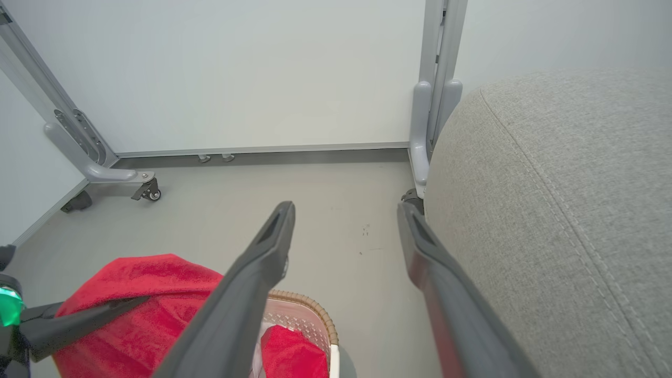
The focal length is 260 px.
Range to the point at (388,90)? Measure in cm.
60.6 centimetres.

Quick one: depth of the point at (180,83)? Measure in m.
About 0.643 metres.

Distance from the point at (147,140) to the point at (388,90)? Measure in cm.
Straight line: 72.5 centimetres.

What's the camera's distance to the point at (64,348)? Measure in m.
0.184 metres from the camera.

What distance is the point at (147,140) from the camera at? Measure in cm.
Somewhere near 77.7 centimetres.

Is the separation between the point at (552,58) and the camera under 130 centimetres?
yes

